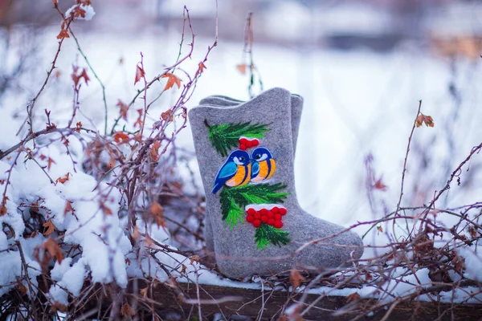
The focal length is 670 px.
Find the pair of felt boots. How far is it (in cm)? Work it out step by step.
Pixel: (259, 189)
Endpoints: (222, 96), (293, 268)
Span in pixels = sqrt((293 - 222)^2 + (268 - 96)^2) = 186 px
Actual span: about 30.4 cm
Depth = focal length * actual span / span in pixels = 670 * 30.4 / 186 = 109.5 cm
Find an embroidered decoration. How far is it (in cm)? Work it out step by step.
Pixel: (249, 181)
Endpoints: (228, 123), (268, 244)
Span in pixels = sqrt((268 - 228)^2 + (244 - 123)^2) = 127 px
Actual span: about 20.7 cm
Depth = focal length * actual span / span in pixels = 670 * 20.7 / 127 = 109.2 cm
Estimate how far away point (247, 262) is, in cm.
109.7
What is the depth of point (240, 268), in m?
1.102
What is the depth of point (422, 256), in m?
1.061
